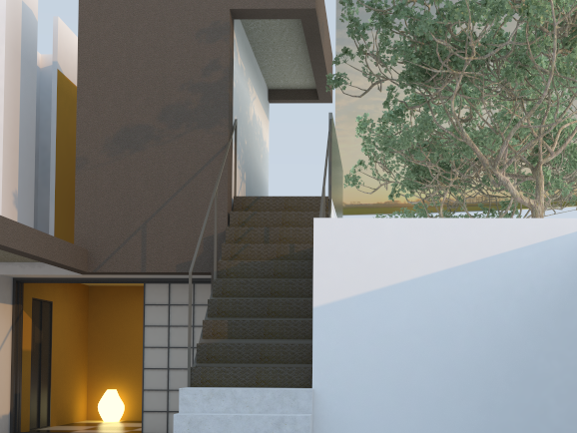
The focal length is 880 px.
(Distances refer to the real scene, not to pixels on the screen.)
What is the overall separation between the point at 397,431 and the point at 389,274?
1.38 meters

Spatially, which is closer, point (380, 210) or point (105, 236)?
point (105, 236)

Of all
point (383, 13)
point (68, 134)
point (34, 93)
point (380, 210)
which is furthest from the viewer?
point (380, 210)

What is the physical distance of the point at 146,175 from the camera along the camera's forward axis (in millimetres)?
10334

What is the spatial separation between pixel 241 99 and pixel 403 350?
4.79 m

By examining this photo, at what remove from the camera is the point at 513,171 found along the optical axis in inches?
590

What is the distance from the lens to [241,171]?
1122 centimetres

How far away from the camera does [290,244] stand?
955 centimetres

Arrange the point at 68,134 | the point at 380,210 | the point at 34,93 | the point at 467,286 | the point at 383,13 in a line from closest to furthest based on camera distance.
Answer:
the point at 467,286 < the point at 383,13 < the point at 34,93 < the point at 68,134 < the point at 380,210

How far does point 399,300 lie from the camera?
7688mm

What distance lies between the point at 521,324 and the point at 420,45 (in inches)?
169

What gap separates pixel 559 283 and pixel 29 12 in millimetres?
7762

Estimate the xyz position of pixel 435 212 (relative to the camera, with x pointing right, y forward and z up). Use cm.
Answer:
(366, 2190, 12)

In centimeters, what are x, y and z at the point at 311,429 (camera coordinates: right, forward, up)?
(19, 739, -182)

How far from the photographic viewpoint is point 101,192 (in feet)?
34.0

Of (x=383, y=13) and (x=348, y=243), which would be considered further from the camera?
(x=383, y=13)

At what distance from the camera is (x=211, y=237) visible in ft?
33.3

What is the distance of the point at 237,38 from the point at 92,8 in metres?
1.68

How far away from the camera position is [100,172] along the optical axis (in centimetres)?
1040

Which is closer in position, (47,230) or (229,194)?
(229,194)

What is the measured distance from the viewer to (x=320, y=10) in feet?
37.3

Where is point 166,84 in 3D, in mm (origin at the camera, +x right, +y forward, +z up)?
(-1384, 10493, 1488)

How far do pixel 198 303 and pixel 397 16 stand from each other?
412 cm
